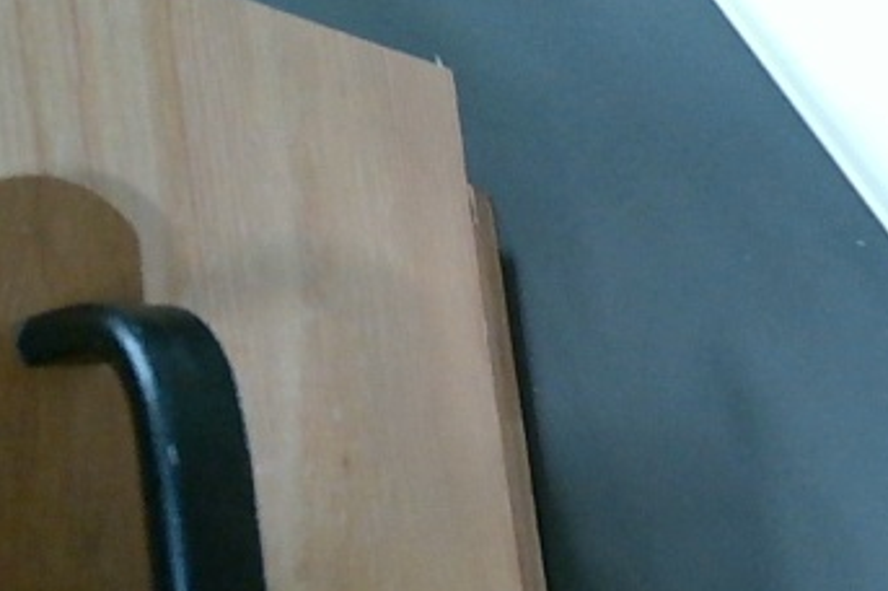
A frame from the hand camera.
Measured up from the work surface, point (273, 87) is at 21 centimetres.
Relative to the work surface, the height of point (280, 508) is 22 centimetres.
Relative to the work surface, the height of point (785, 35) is 0 centimetres.
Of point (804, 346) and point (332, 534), point (804, 346) is lower.
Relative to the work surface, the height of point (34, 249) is 26 centimetres.
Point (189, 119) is 23 centimetres above the work surface.
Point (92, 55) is 25 centimetres above the work surface.
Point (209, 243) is 23 centimetres above the work surface.
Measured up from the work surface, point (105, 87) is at 24 centimetres.
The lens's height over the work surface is 35 centimetres.
